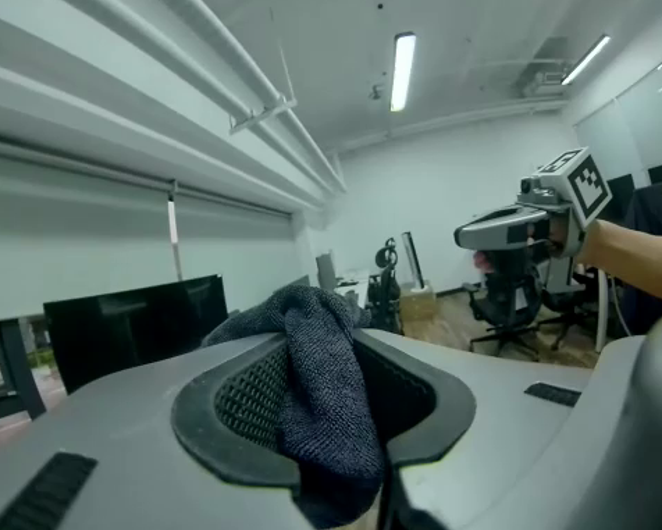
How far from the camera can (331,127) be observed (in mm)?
3084

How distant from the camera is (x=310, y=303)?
107 mm

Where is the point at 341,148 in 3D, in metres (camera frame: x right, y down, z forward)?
(0.193, -1.888, 3.080)

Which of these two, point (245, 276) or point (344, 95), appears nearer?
point (245, 276)

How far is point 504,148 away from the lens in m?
2.782

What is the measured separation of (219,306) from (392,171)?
3.375m

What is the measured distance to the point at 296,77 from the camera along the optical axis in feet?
6.084

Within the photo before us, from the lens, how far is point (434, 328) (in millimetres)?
2544

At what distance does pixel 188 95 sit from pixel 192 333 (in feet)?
3.853

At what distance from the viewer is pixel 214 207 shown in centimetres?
139.4

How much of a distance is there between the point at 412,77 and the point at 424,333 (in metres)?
3.441

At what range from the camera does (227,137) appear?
1.104 m

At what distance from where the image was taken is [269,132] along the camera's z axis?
3.812ft

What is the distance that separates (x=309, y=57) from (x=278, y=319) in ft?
8.944

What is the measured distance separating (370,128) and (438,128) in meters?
1.226

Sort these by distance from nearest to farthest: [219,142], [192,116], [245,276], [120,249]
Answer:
[120,249] → [192,116] → [219,142] → [245,276]

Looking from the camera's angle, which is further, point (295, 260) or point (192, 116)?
point (295, 260)

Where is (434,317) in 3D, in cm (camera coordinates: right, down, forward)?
(144.0, 76.6, 283.5)

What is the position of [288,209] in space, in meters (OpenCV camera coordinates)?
(-0.518, -0.675, 2.466)

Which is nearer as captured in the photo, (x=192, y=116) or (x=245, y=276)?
(x=192, y=116)

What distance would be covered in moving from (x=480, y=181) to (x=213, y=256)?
394.2 centimetres

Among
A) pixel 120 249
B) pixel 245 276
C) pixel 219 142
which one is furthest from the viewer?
pixel 245 276

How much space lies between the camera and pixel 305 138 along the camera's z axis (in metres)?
1.336
